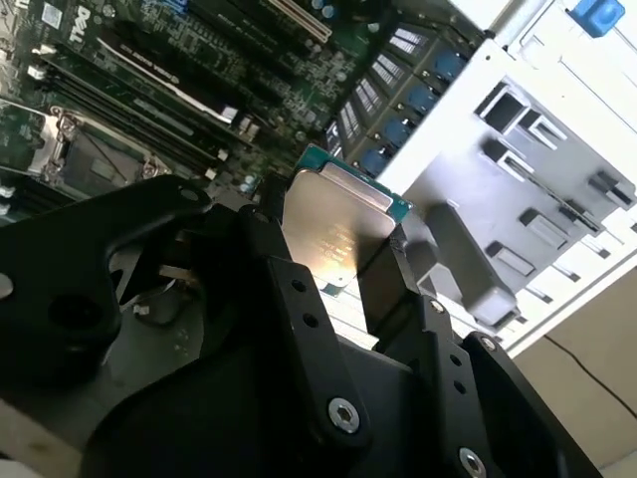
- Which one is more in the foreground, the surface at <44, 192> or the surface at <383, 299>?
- the surface at <383, 299>
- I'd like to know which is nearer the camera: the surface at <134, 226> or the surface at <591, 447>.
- the surface at <134, 226>
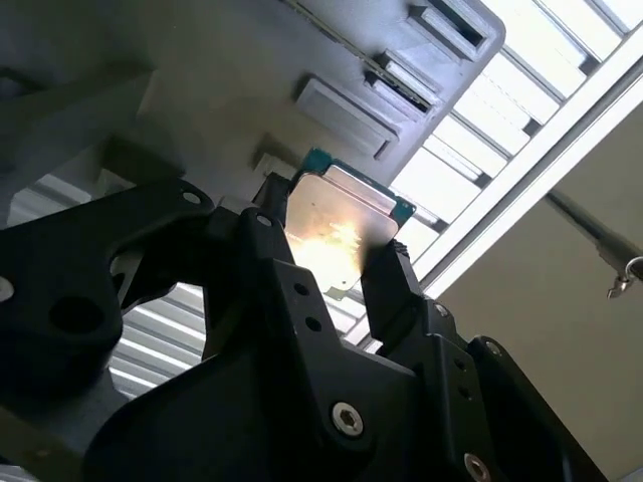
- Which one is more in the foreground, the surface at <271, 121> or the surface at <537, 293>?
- the surface at <271, 121>
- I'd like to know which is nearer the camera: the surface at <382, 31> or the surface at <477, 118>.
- the surface at <382, 31>
